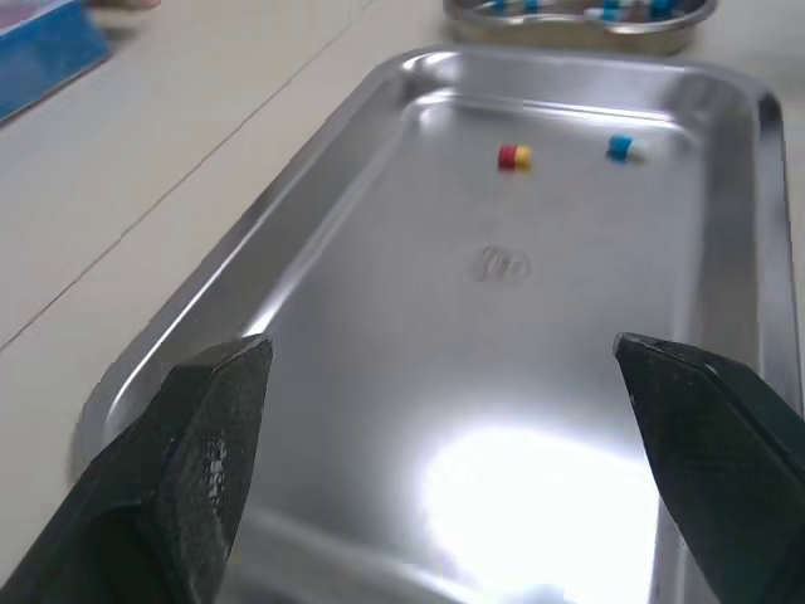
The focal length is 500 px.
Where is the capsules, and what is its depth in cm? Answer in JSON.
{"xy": [515, 157], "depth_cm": 26.0}
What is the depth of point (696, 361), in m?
0.08
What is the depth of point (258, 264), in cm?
22.2
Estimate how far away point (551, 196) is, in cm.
24.5
